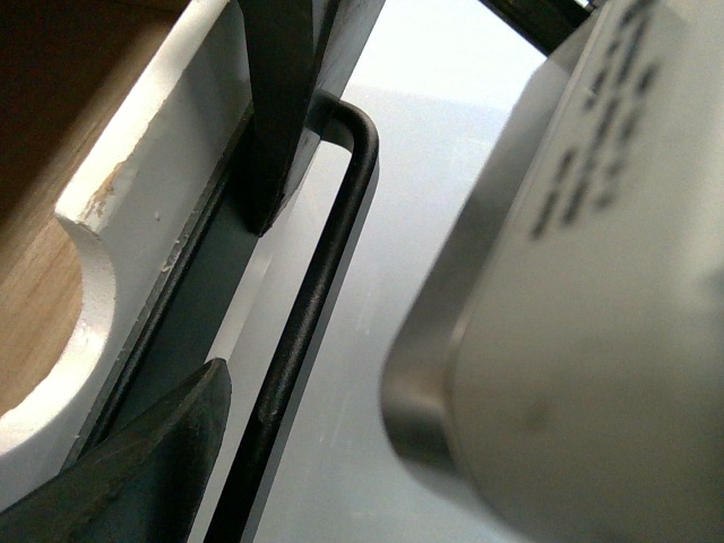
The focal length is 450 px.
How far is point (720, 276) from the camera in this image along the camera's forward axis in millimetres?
63

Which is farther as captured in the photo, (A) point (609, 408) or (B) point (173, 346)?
(B) point (173, 346)

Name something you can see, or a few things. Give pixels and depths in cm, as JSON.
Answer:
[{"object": "bar handle", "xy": [317, 293], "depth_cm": 9.9}]

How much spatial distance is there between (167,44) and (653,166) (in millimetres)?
91

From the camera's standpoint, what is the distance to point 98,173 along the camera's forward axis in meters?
0.08

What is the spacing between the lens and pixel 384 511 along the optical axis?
0.754 ft

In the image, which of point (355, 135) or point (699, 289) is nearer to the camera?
point (699, 289)

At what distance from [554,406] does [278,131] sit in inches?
3.18

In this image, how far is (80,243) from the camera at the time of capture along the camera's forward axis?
0.259 ft

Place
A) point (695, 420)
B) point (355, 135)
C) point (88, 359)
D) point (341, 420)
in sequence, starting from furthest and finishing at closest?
1. point (341, 420)
2. point (355, 135)
3. point (88, 359)
4. point (695, 420)

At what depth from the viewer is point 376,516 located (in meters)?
0.23

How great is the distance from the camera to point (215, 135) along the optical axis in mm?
102

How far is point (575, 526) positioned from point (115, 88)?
8.42 inches

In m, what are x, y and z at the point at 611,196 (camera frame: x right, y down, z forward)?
(0.041, -0.013, 0.074)

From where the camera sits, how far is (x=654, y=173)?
7.1 cm

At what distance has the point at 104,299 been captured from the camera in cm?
8.5

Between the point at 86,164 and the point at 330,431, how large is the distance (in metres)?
0.20

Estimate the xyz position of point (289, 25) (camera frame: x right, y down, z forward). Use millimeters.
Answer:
(-14, -49, 86)
